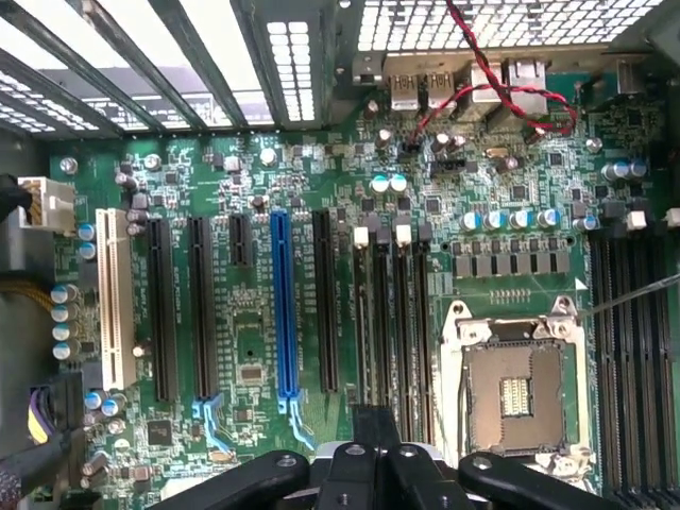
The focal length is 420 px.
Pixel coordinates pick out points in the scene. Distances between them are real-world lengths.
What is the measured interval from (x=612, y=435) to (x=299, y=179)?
210 millimetres

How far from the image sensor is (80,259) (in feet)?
0.68

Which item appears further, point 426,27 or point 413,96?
point 413,96

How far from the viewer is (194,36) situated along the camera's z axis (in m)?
0.12

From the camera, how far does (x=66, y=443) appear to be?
0.16m

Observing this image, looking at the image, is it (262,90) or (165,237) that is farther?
(165,237)

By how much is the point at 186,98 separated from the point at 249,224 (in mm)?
63

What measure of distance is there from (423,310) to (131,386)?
0.500 ft

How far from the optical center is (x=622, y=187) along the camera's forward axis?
218mm

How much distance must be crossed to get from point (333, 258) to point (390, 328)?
0.05m

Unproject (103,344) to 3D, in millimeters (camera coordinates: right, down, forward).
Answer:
(-110, 40, 194)

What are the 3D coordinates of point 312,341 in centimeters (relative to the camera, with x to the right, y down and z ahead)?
(-1.3, 4.2, 21.3)

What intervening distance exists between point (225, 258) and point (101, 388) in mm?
88

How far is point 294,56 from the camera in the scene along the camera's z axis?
13.9cm

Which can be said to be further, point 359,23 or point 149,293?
point 149,293

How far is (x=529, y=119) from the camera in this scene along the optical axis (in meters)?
0.20

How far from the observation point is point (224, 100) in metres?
0.17

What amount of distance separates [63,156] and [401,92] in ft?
0.56

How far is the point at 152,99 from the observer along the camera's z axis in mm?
170

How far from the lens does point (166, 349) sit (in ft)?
0.68

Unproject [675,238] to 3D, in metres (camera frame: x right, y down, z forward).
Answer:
(0.175, -0.011, 0.215)
